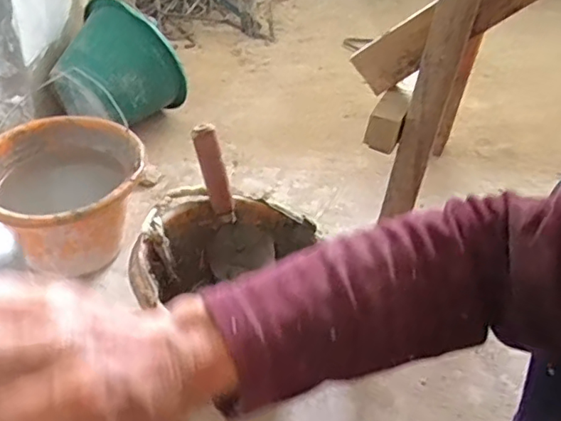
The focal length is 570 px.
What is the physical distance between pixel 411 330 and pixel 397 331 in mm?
11

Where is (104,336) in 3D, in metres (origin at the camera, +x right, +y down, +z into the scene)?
(-0.082, 0.058, 0.261)

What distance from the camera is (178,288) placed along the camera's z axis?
766 mm

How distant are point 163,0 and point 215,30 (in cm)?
18.3

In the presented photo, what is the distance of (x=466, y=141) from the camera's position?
130.1 cm

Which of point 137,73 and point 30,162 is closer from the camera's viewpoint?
point 30,162

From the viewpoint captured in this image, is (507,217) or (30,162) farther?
(30,162)

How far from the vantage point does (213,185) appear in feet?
2.35

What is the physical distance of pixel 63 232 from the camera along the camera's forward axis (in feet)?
2.50

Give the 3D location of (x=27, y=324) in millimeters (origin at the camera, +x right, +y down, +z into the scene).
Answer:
(-109, 49, 239)

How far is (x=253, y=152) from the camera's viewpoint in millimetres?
1158

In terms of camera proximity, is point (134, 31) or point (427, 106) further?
point (134, 31)

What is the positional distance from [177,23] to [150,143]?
1.779ft

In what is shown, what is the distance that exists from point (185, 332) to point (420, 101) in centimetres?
42.1

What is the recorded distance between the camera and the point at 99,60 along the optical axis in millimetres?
1011

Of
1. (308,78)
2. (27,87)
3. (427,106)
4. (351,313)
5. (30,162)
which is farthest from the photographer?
(308,78)

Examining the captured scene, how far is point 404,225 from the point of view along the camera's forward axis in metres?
0.37

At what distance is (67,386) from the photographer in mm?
229

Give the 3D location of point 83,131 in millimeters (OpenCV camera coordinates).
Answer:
(-318, -128, 890)

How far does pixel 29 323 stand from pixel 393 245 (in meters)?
0.22

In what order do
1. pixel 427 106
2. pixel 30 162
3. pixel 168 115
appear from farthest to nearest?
pixel 168 115 → pixel 30 162 → pixel 427 106

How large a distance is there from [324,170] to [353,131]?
0.586 ft

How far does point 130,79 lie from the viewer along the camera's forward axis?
3.409 ft
